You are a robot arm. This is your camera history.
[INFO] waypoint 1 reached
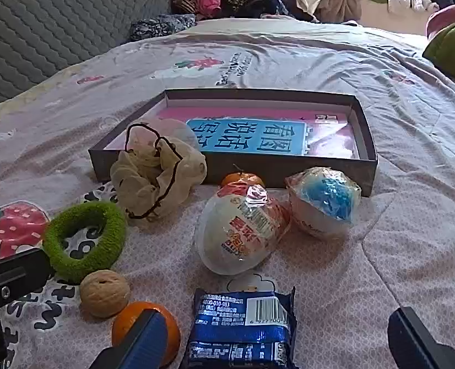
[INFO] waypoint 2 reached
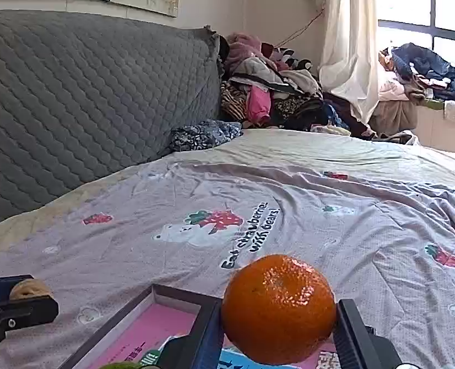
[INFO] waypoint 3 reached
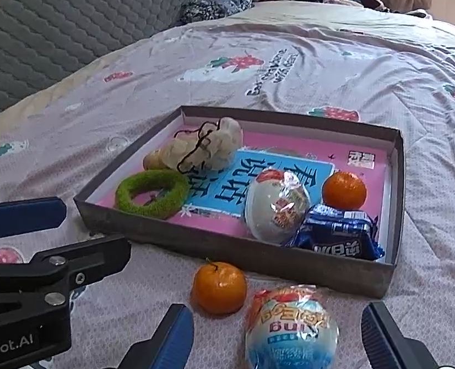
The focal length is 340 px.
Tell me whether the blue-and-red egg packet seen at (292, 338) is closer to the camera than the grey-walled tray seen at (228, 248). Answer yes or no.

yes

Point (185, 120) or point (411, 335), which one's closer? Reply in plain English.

In the comparison between point (411, 335) and point (185, 120), the closer to the camera is point (411, 335).

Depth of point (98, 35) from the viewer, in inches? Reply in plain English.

From the look of it, point (98, 35) is 38.8 in from the camera.

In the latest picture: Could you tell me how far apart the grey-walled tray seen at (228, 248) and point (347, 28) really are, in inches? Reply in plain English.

Measured point to point, the grey-walled tray seen at (228, 248) and point (347, 28) are 41.0 in apart.

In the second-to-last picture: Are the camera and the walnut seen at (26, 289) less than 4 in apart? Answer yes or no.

no

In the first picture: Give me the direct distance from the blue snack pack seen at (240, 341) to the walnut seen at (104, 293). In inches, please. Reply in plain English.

The distance separating the blue snack pack seen at (240, 341) and the walnut seen at (104, 293) is roughly 3.8 in.

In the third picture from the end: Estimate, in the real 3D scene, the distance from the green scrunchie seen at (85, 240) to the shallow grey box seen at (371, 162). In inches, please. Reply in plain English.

The straight-line distance between the green scrunchie seen at (85, 240) and the shallow grey box seen at (371, 162) is 10.3 in.

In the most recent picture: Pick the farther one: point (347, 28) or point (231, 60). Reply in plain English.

Checking point (347, 28) against point (231, 60), the farther from the camera turns out to be point (347, 28).

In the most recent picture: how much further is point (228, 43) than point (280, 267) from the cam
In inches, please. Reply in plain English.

Point (228, 43) is more remote from the camera than point (280, 267) by 22.2 in.

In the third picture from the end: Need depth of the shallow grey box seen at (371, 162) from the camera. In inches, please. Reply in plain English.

The shallow grey box seen at (371, 162) is at a depth of 11.4 in.

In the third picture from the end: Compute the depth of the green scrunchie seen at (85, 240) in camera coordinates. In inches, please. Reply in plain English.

From the lens, the green scrunchie seen at (85, 240) is about 10.5 in away.

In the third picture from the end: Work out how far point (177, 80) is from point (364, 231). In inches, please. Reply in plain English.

Straight-line distance, point (177, 80) to point (364, 231): 20.8 in.

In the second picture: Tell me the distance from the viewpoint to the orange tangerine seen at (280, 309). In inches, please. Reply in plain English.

The orange tangerine seen at (280, 309) appears at a camera distance of 3.8 in.

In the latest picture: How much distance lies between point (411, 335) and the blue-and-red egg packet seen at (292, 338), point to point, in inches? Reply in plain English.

A straight line from point (411, 335) to the blue-and-red egg packet seen at (292, 338) would be 3.9 in long.

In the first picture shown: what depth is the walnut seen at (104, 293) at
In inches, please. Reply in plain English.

Measured from the camera, the walnut seen at (104, 293) is 7.9 in away.

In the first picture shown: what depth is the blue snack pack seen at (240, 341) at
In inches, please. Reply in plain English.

The camera's distance to the blue snack pack seen at (240, 341) comes out to 6.3 in.

